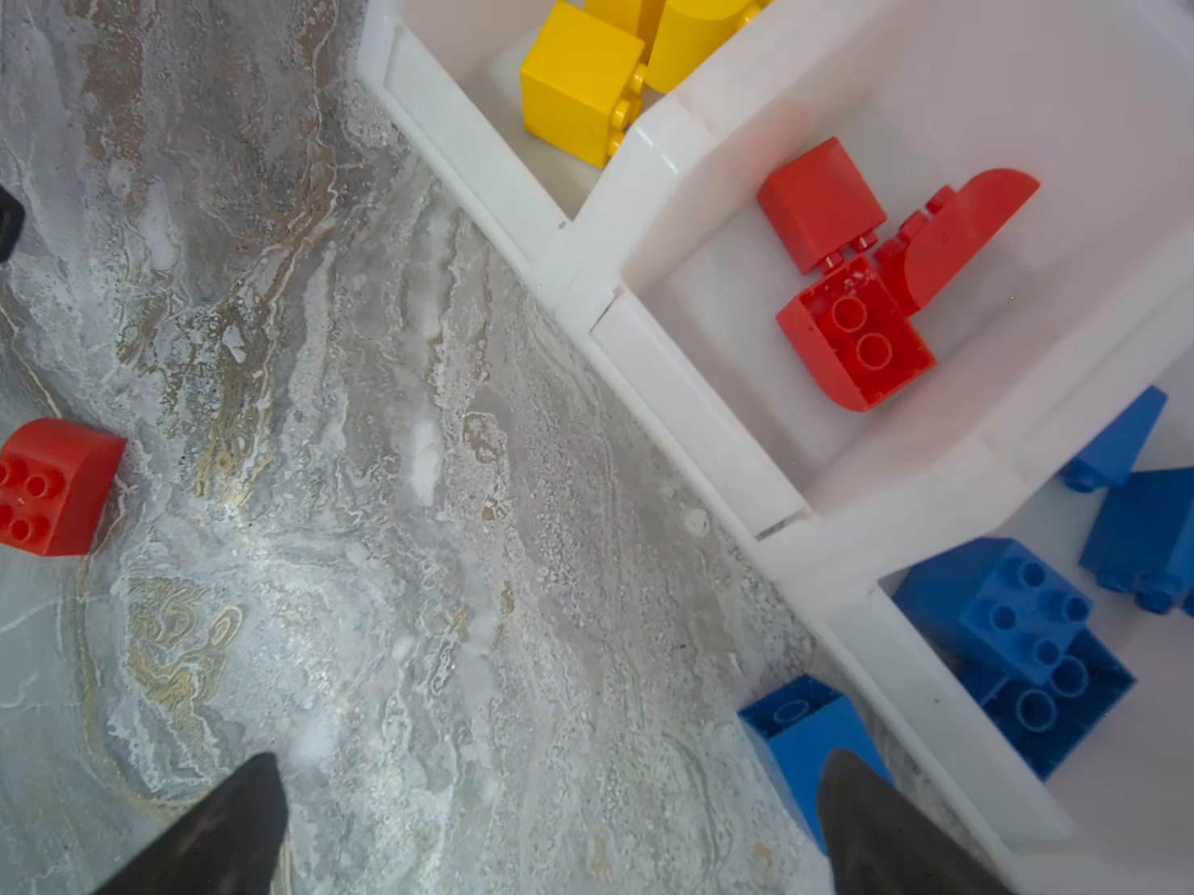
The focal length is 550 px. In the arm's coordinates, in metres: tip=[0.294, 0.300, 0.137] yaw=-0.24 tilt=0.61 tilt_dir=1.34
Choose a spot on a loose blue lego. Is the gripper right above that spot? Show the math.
Loose blue lego: at (807, 738)
Spot straight below the gripper: (542, 655)
Gap right in the picture ~ 0.088 m
Gap up in the picture ~ -0.020 m
Picture right, in the arm's axes = (cos(yaw), sin(yaw)) = (cos(-0.24), sin(-0.24)) = (0.971, -0.238)
Picture up, in the arm's axes = (-sin(yaw), cos(yaw)) = (0.238, 0.971)
Move = gap right * picture right + gap up * picture up = 0.088 * (0.971, -0.238) + (-0.020) * (0.238, 0.971) = (0.081, -0.040) m
Goal = tip + move = (0.294, 0.300) + (0.081, -0.040) = (0.375, 0.260) m
Distance to move = sqrt(0.081**2 + (-0.040)**2) = 0.090 m
Lined up (within 0.02 m)? 0.090 >= 0.02, so no
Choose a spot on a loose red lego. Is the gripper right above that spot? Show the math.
Loose red lego: at (49, 487)
Spot straight below the gripper: (542, 655)
Gap right in the picture ~ -0.188 m
Gap up in the picture ~ 0.060 m
Picture right, in the arm's axes = (cos(yaw), sin(yaw)) = (cos(-0.24), sin(-0.24)) = (0.971, -0.238)
Picture up, in the arm's axes = (-sin(yaw), cos(yaw)) = (0.238, 0.971)
Move = gap right * picture right + gap up * picture up = -0.188 * (0.971, -0.238) + 0.060 * (0.238, 0.971) = (-0.168, 0.103) m
Goal = tip + move = (0.294, 0.300) + (-0.168, 0.103) = (0.126, 0.403) m
Distance to move = sqrt((-0.168)**2 + 0.103**2) = 0.197 m
Lined up (within 0.02 m)? 0.197 >= 0.02, so no
